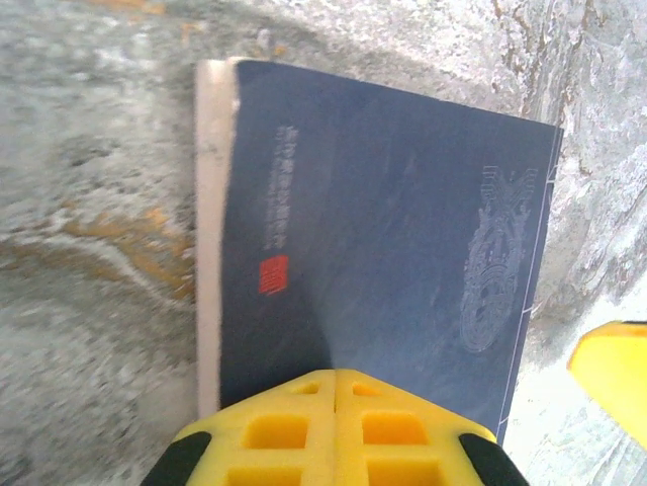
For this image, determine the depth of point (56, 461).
~7.0 cm
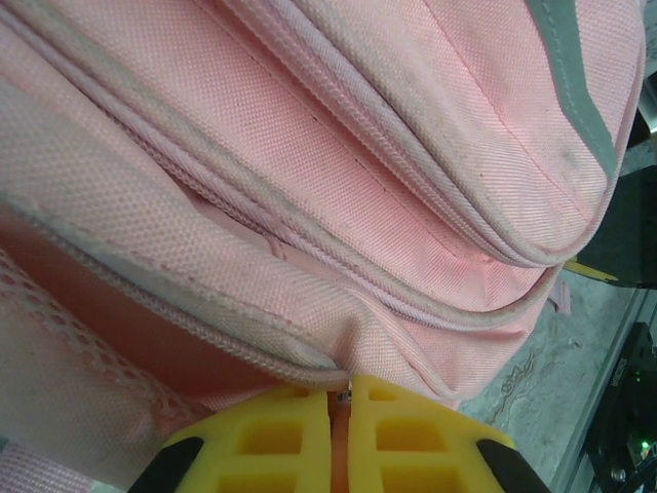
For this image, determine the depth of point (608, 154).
~14.6 cm
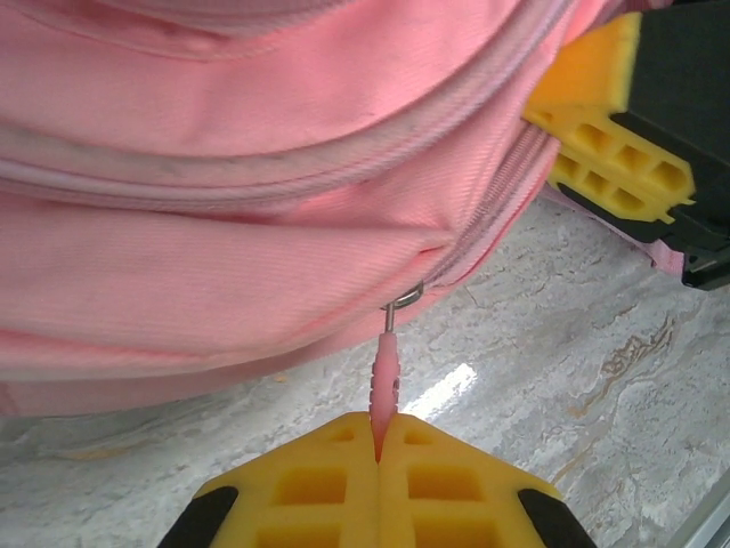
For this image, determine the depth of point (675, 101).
~12.0 cm
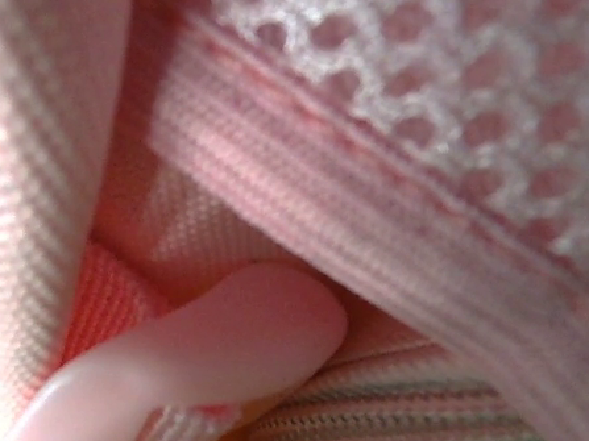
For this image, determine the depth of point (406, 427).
~6.4 cm
